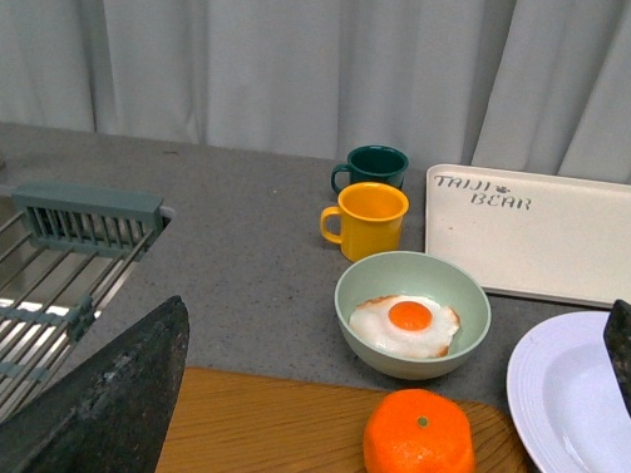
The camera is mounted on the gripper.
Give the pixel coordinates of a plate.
(560, 405)
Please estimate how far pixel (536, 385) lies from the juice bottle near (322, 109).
I'd need a view that shows the juice bottle, and this one doesn't.
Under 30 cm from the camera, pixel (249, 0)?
no
